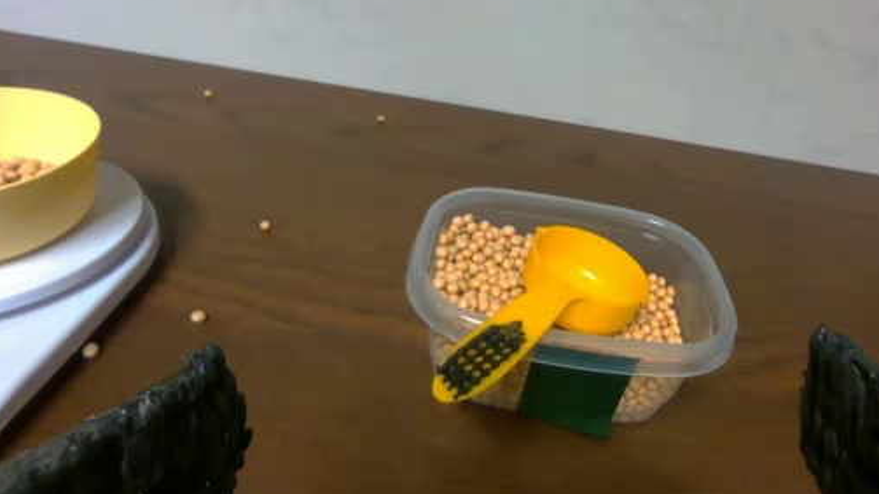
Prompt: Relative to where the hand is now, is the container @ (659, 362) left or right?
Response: right

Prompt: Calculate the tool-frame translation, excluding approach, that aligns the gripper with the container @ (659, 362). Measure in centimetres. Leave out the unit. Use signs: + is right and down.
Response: 6.4, 9.2

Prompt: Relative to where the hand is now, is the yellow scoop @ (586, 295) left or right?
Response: right

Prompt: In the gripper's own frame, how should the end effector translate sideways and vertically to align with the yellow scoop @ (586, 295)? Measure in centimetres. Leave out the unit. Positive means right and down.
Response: 3.5, 8.0

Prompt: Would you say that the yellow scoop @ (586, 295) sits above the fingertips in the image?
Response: yes

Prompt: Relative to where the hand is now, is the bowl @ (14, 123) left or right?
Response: left

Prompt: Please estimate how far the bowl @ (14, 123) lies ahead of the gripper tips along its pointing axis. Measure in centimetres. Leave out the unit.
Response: 22.6

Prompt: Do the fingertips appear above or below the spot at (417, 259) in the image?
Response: below

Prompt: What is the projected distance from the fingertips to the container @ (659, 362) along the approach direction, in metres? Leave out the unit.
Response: 0.119

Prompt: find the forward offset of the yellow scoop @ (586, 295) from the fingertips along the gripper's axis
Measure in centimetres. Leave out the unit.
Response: 15.1

